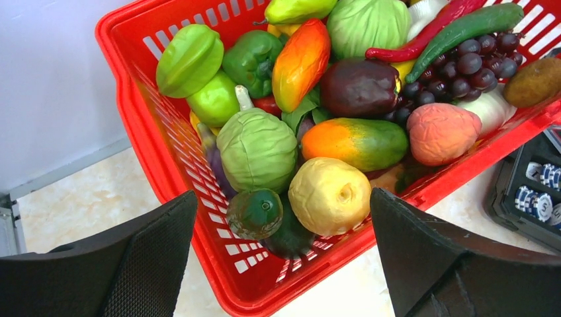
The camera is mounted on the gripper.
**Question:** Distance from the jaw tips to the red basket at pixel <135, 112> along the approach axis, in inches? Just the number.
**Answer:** 4.1

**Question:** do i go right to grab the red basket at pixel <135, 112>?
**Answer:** nope

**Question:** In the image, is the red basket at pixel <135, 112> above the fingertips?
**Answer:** yep

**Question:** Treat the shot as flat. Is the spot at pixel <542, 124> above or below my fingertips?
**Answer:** above

